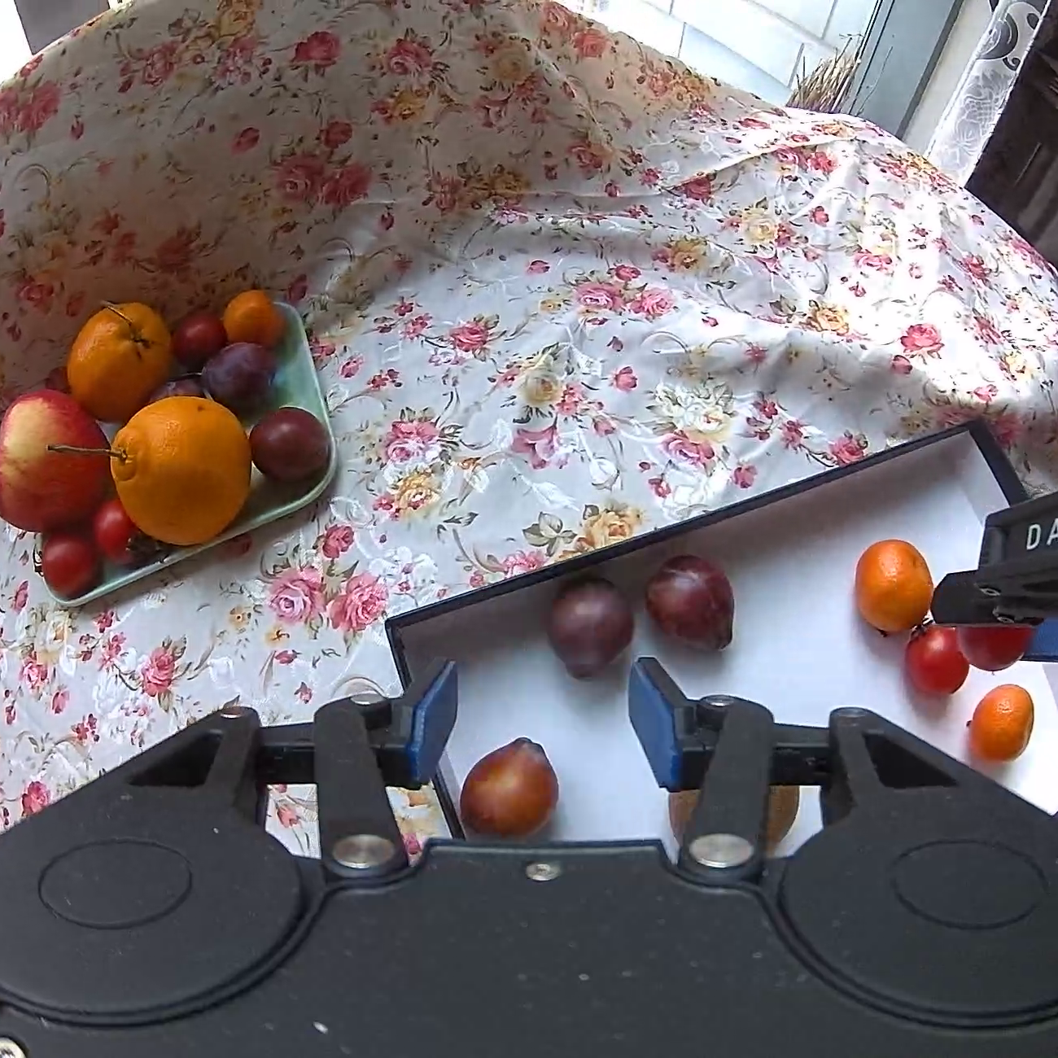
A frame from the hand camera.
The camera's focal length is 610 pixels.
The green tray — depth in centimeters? 30.5
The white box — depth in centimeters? 27.4
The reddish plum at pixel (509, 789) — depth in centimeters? 20.1
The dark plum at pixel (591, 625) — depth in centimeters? 22.7
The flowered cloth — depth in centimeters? 32.7
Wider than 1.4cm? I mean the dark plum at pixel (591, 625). yes
